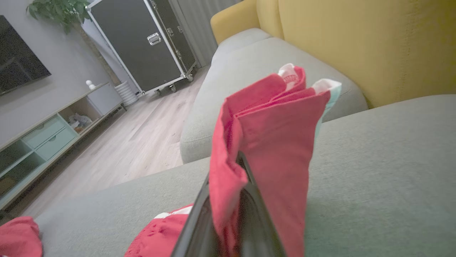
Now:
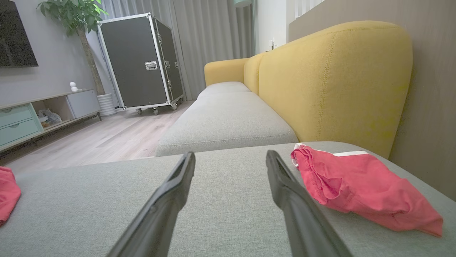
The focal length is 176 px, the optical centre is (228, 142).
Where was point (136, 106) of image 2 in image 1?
[153, 88]
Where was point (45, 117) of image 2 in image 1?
[77, 122]
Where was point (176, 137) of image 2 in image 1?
[198, 128]
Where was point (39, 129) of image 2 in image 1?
[75, 136]
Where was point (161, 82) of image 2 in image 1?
[170, 55]
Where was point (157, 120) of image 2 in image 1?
[177, 98]
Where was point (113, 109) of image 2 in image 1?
[134, 97]
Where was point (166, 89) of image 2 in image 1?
[176, 61]
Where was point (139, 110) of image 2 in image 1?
[158, 91]
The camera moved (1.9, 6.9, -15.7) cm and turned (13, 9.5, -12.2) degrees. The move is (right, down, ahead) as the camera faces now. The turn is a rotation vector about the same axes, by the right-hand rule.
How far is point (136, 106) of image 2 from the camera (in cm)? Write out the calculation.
Match in image 1: (153, 88)
Lens distortion: small
Corrected for the turn = (153, 88) rotated by (-13, -9.5, 12.2) degrees = (131, 109)
Shift in x = 131 - 136 = -5 px, too small to triangulate
Estimated depth ≈ 260.6 cm
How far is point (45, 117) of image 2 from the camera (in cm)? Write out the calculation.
Match in image 1: (77, 122)
Lens distortion: too large to triangulate
Estimated depth ≈ 200.6 cm
